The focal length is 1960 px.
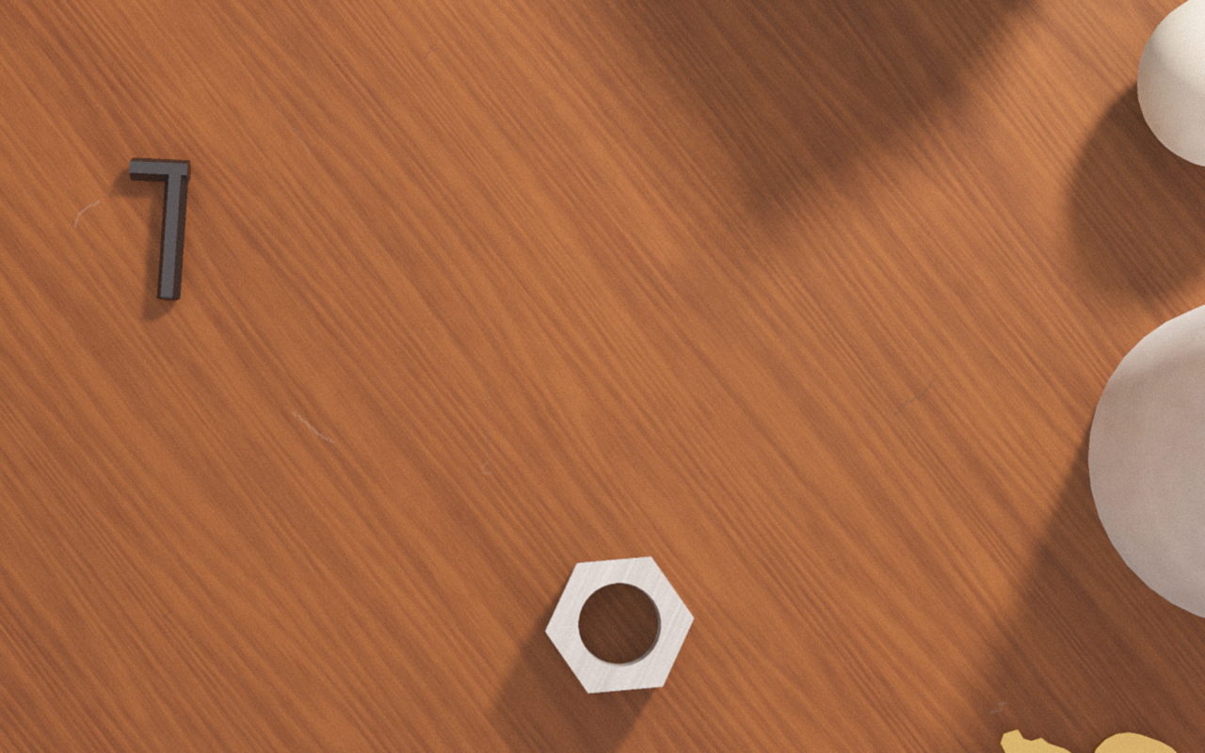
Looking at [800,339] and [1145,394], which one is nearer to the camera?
[1145,394]

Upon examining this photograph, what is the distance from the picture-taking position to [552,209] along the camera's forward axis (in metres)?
0.514

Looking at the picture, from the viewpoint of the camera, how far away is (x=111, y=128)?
513mm

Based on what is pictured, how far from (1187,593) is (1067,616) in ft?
0.114

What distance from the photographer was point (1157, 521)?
1.516 feet

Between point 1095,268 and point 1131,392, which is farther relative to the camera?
point 1095,268

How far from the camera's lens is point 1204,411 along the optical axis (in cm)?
41.9

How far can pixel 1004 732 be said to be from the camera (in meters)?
0.502

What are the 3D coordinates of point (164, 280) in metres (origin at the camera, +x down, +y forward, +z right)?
(-0.025, 0.504, -0.113)

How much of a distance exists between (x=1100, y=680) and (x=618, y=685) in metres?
0.126

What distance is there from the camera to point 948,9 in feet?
1.711

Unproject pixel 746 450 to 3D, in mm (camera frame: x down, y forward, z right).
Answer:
(19, 508, 37)

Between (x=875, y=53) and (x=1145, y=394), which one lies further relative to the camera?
(x=875, y=53)

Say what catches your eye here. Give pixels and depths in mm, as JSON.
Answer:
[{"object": "nut", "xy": [660, 649], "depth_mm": 485}]

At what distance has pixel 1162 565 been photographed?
478 mm

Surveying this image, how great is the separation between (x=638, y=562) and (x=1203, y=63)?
0.185m

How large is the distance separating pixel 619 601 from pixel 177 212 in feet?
0.499

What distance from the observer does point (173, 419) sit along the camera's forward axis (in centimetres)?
50.6
